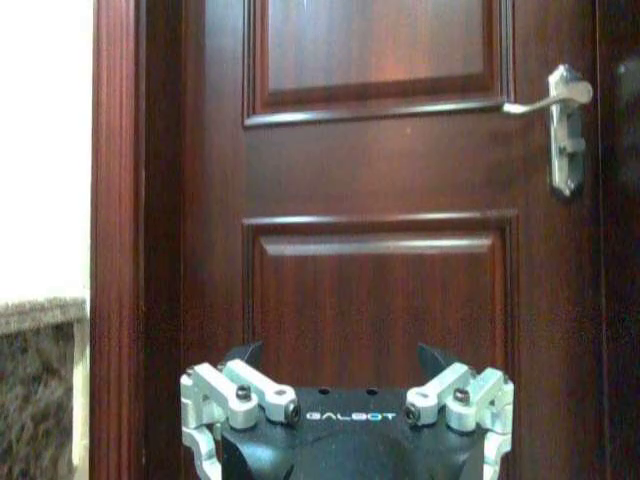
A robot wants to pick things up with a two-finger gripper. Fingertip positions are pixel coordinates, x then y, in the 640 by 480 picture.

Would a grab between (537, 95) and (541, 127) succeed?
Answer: Yes

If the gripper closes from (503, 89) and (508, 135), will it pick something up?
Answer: No

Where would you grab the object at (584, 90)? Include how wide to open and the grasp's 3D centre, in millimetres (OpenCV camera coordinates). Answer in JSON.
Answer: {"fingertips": [[536, 97], [539, 125]], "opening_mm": 33, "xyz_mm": [319, -147, 486]}

